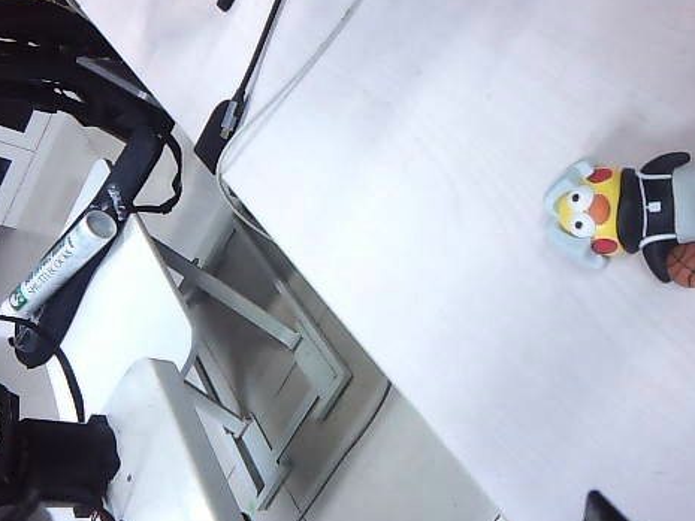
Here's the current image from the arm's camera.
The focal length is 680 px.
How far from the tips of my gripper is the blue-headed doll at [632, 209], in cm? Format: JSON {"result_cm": 17.7}
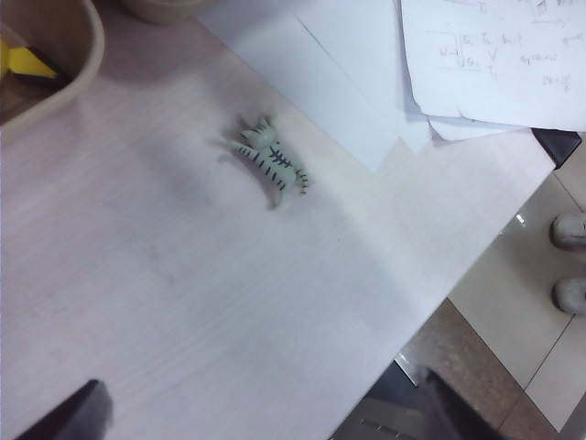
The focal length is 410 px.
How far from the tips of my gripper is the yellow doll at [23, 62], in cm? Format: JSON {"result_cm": 22.2}
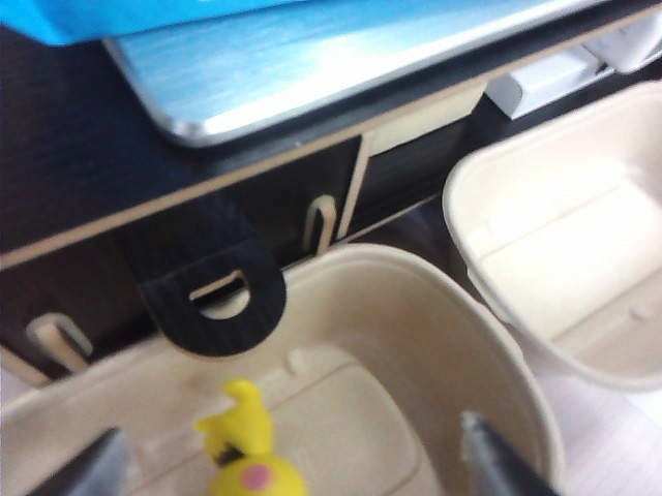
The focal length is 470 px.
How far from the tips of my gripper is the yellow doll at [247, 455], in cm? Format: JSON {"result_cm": 6.6}
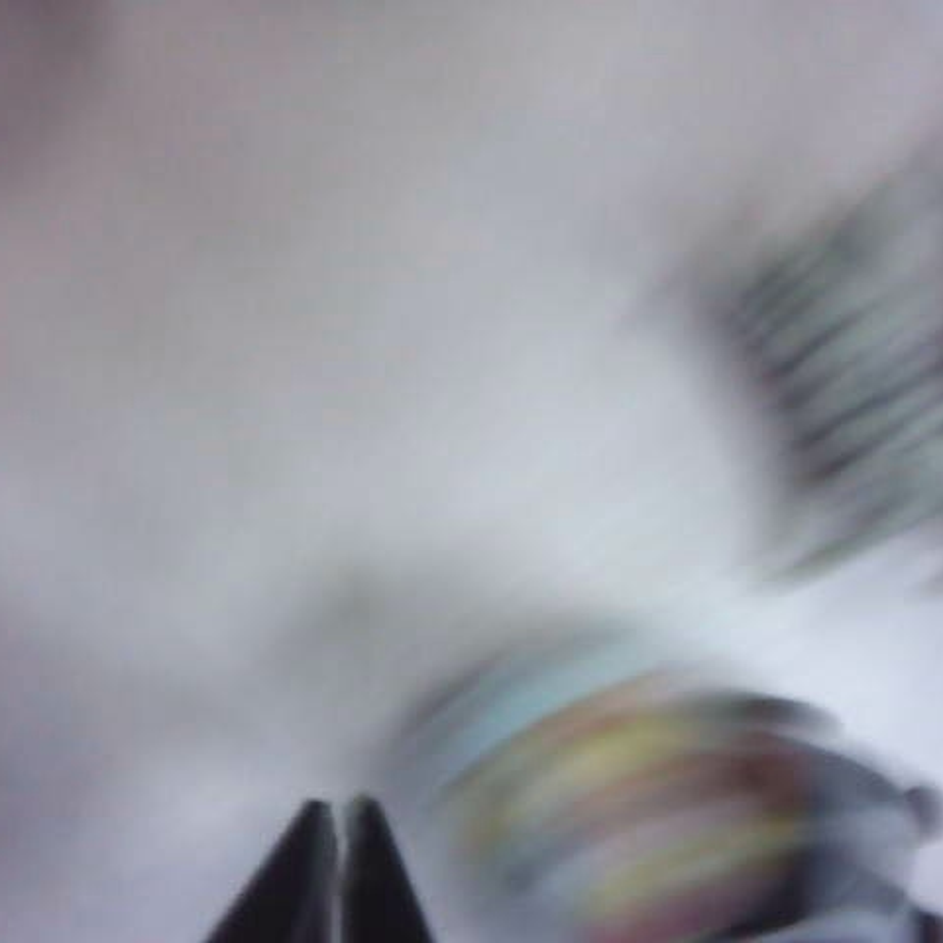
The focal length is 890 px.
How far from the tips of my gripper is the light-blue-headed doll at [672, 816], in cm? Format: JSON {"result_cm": 5.0}
